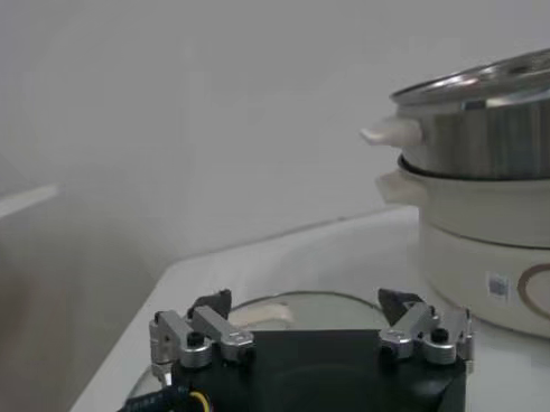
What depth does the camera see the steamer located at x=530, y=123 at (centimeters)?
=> 24.4 centimeters.
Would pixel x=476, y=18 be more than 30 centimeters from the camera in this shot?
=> Yes.
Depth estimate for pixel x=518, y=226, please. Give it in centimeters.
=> 27.9 centimeters.
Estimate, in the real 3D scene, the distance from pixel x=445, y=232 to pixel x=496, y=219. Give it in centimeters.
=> 6.2 centimeters.
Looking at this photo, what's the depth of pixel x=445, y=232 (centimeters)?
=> 34.8 centimeters.
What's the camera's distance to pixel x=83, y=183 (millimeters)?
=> 707 millimeters.
